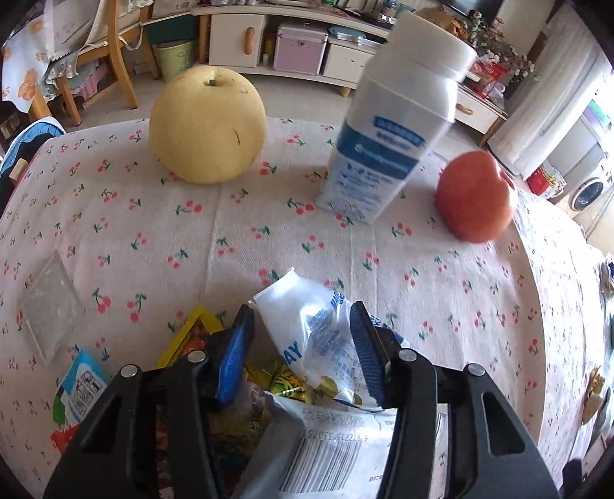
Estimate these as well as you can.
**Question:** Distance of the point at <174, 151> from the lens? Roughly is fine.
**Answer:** 122 mm

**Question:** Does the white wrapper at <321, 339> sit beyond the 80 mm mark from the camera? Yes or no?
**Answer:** yes

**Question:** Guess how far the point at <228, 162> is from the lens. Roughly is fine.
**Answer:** 135 mm

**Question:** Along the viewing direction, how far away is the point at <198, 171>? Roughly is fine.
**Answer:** 135 mm

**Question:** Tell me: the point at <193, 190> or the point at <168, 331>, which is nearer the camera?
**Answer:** the point at <168, 331>

